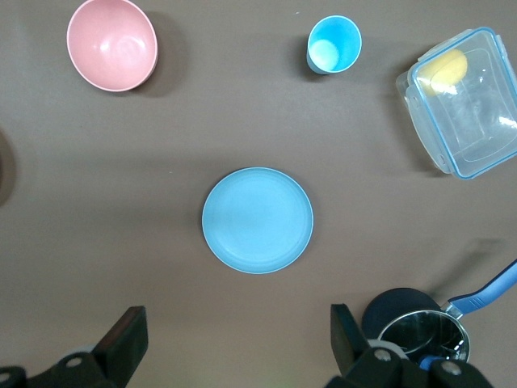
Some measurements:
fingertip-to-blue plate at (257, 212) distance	41 cm
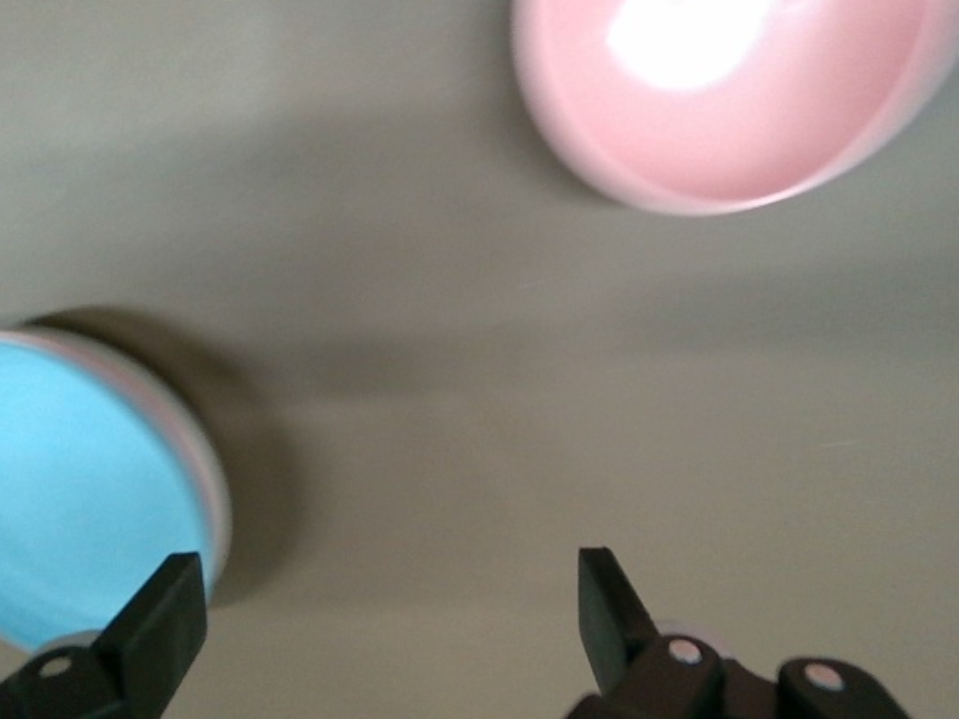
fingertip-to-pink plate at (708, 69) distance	23 cm
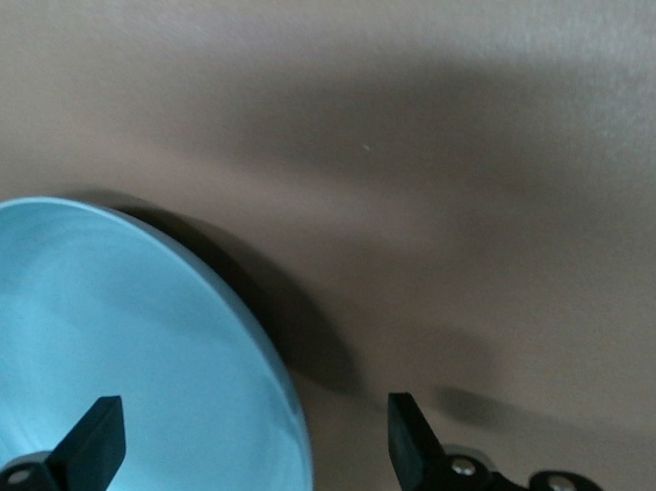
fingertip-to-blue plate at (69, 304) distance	11 cm
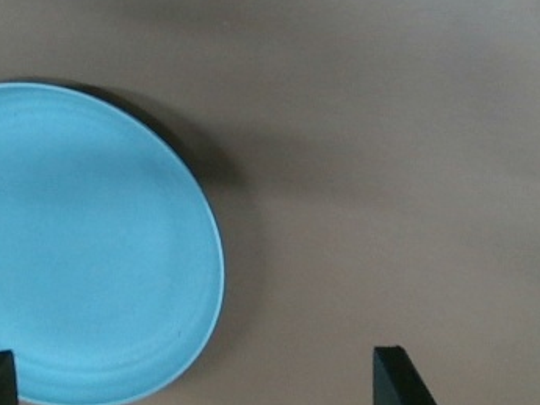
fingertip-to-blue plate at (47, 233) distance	21 cm
